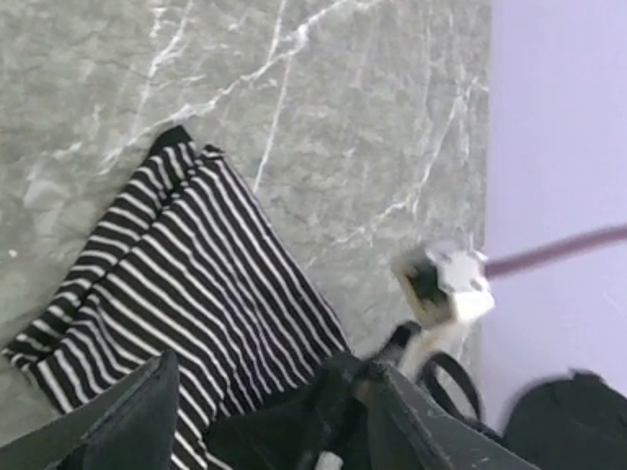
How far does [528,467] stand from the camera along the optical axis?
8.6cm

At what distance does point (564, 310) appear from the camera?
743mm

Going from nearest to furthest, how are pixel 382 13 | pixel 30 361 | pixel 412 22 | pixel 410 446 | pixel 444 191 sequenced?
pixel 410 446
pixel 30 361
pixel 382 13
pixel 412 22
pixel 444 191

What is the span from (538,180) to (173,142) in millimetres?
525

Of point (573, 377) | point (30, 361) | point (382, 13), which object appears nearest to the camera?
point (573, 377)

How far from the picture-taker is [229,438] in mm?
357

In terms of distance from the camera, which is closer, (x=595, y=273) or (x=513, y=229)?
(x=595, y=273)

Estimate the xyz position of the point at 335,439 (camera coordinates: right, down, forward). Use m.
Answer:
(0.011, 0.101, 0.308)

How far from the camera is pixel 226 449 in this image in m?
0.36

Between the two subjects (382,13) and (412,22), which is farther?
(412,22)

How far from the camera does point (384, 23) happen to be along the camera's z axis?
59.6 cm

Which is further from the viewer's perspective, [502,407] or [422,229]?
[502,407]

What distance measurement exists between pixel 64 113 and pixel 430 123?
420mm

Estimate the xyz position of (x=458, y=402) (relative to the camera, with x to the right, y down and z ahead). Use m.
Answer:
(0.075, 0.088, 0.329)

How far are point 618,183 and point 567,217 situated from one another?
6.4 centimetres

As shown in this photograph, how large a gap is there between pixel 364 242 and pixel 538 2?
0.43 meters

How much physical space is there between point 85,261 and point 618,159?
0.61 m

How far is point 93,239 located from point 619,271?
0.59m

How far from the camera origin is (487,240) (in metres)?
0.80

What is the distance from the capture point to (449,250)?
1.027 ft

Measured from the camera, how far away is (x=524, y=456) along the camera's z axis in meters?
0.23

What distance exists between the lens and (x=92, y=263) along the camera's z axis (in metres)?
0.33

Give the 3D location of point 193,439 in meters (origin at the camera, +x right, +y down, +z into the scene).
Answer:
(-0.071, 0.121, 0.367)
